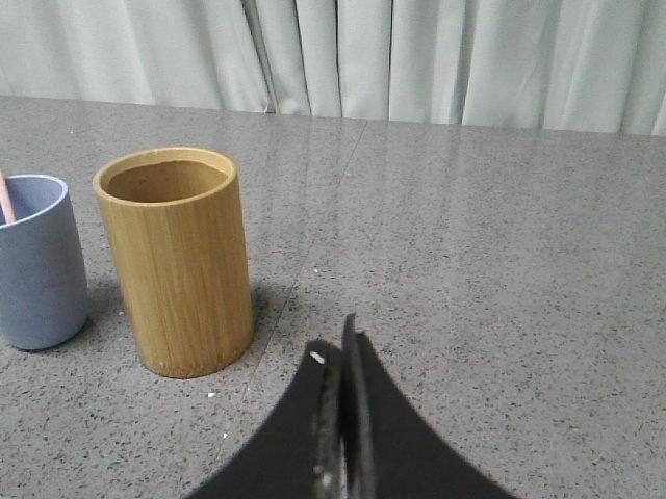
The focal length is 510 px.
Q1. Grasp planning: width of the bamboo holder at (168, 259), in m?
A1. 0.08m

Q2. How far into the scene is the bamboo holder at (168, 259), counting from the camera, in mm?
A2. 290mm

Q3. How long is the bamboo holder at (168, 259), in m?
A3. 0.15m

